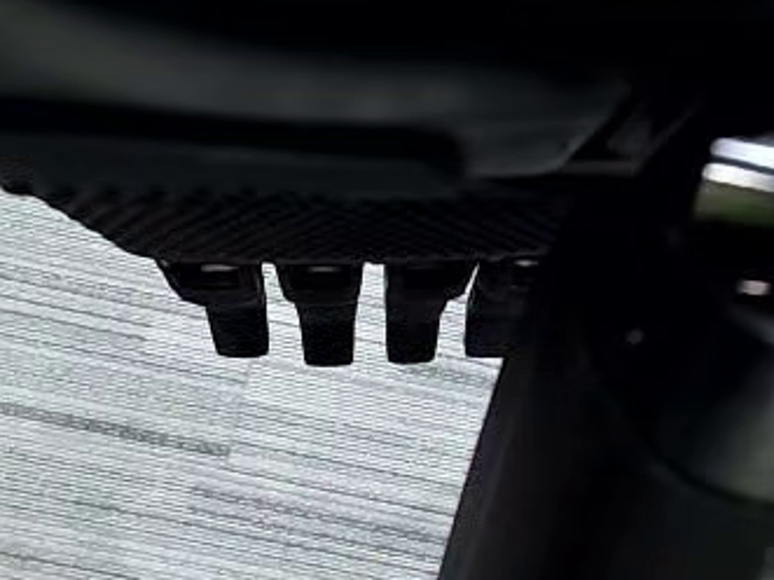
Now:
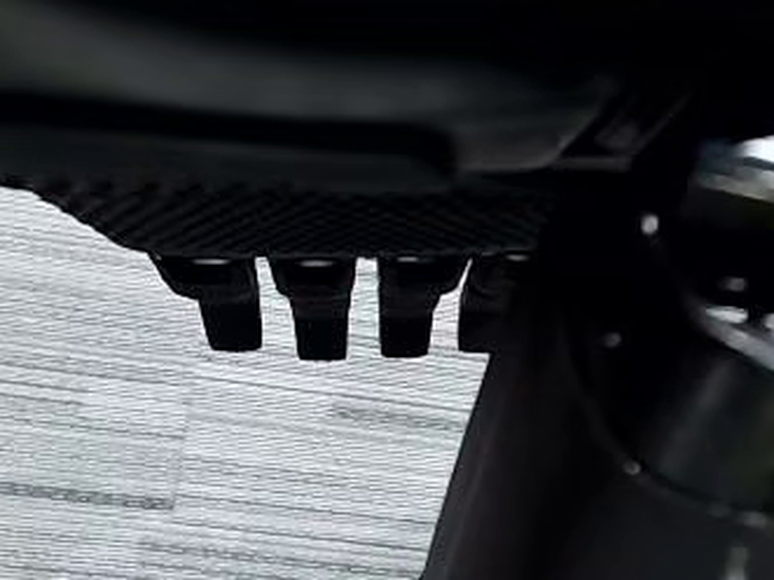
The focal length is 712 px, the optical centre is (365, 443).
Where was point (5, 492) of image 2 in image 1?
[62, 423]
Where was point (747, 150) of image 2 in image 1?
moved
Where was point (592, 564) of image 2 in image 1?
on the gripper
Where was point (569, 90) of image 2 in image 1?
on the gripper
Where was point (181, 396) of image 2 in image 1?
hidden
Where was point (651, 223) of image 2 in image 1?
on the gripper
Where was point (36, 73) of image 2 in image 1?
on the gripper
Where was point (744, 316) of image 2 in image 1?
on the gripper
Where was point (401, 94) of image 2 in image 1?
on the gripper
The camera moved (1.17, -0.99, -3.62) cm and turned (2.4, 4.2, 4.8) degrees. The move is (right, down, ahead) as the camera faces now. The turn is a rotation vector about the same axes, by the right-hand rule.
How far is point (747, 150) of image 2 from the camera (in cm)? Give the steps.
In image 1: it moved, so can't triangulate
Estimated depth ≈ 4.8 cm
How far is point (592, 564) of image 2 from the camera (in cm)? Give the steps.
In image 1: it moves with the camera, so can't triangulate
Estimated depth ≈ 5.0 cm
